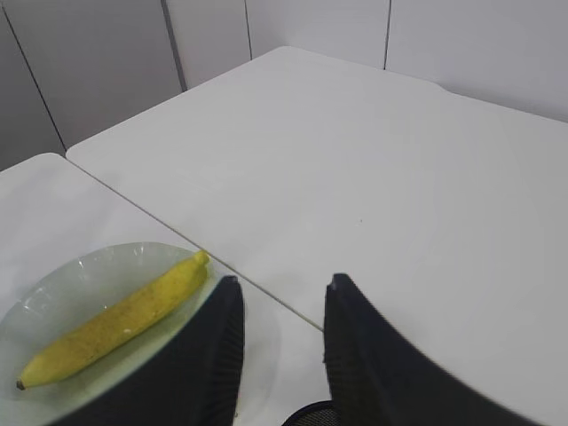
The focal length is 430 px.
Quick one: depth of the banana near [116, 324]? I'd estimate 42.8 cm.
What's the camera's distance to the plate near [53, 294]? Its depth is about 45.2 cm.
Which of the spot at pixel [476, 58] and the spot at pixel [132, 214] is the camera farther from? That would be the spot at pixel [476, 58].
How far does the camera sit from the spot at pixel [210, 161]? The depth is 71.3 cm.
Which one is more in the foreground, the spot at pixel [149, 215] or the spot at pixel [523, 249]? Should be the spot at pixel [523, 249].
